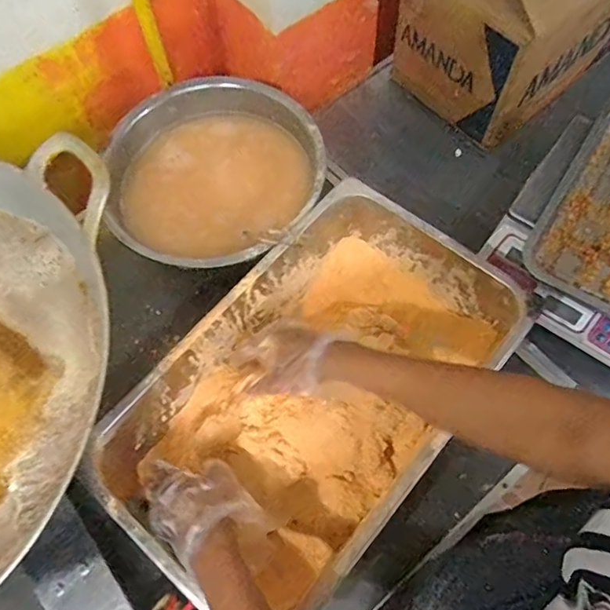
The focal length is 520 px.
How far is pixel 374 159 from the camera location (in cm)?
101.6

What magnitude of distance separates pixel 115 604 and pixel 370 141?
33.53 inches

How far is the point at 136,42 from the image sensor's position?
876 mm

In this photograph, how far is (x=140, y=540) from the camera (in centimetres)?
56.5

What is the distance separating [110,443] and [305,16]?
0.675 metres

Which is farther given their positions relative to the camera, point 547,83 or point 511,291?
point 547,83

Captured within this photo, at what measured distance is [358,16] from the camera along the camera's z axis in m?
0.876

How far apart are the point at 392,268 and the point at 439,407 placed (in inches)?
13.92

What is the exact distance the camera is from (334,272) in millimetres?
843

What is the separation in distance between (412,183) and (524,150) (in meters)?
0.210

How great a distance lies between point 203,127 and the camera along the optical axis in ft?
2.920

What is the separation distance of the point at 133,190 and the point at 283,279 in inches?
11.22

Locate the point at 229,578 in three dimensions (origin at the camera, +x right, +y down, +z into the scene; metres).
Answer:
(-0.071, 0.257, 0.477)

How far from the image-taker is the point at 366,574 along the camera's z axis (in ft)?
2.146

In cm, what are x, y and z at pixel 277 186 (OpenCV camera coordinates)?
(-4.3, -18.7, 83.2)

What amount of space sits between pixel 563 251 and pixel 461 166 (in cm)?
32.9

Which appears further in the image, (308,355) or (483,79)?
(483,79)

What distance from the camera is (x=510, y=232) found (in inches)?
29.69

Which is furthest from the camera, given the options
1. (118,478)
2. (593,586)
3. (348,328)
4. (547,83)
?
(547,83)

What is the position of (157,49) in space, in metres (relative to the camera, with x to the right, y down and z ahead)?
(-0.226, -0.393, 0.823)

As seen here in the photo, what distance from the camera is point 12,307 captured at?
572 millimetres

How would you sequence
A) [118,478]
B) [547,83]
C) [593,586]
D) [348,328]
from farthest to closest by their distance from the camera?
[547,83]
[348,328]
[118,478]
[593,586]

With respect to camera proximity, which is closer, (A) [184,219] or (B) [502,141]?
(A) [184,219]
